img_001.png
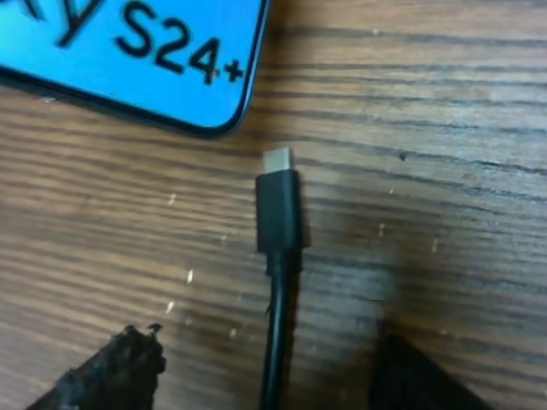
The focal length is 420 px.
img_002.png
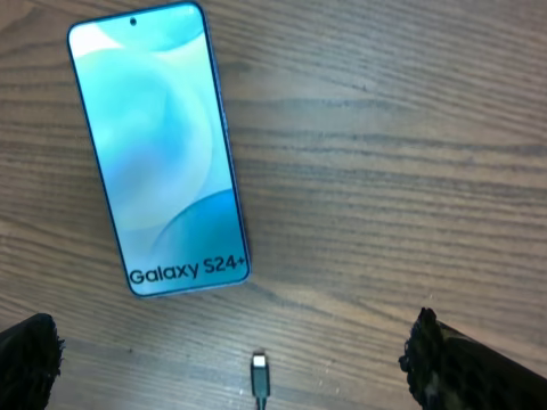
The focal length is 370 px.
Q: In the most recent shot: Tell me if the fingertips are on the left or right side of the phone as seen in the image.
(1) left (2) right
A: 2
